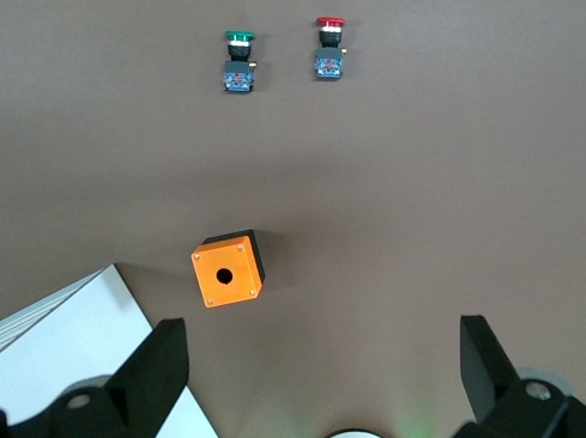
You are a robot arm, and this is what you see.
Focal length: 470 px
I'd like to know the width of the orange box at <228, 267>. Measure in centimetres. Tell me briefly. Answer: For the orange box at <228, 267>, the width is 8.4 centimetres.
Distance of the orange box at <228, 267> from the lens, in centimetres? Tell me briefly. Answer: The orange box at <228, 267> sits 61.2 centimetres from the camera.
